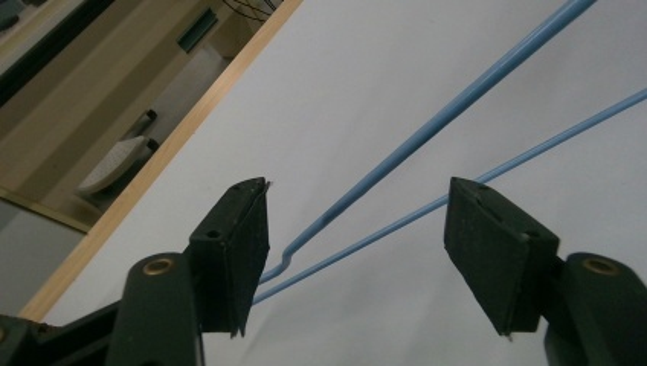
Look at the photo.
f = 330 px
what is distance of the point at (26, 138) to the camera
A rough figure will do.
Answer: Looks like 107 centimeters.
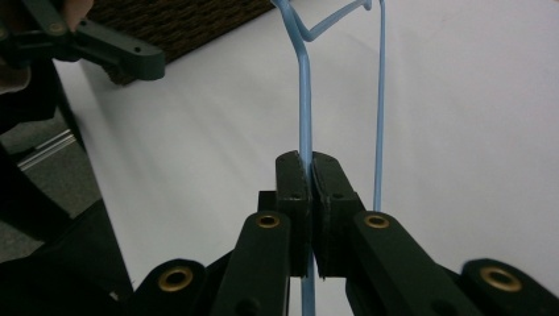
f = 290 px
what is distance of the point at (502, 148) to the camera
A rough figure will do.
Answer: Looks like 23 centimeters.
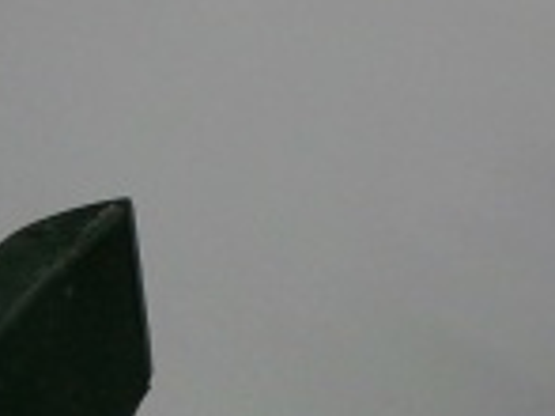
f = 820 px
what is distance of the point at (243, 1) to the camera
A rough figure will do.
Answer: Looks like 33 centimeters.
